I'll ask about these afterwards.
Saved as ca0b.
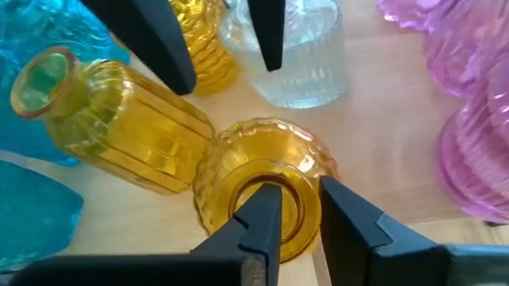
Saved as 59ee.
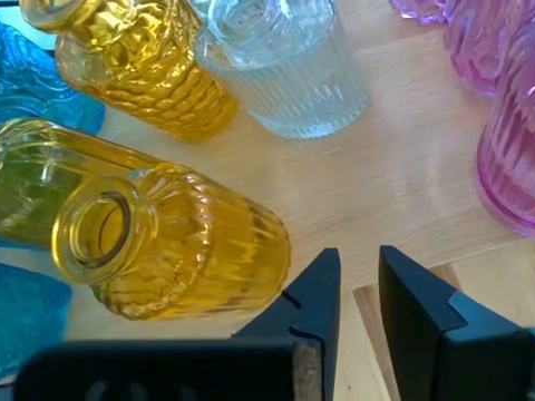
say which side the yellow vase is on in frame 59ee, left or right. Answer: left
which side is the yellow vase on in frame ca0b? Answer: left
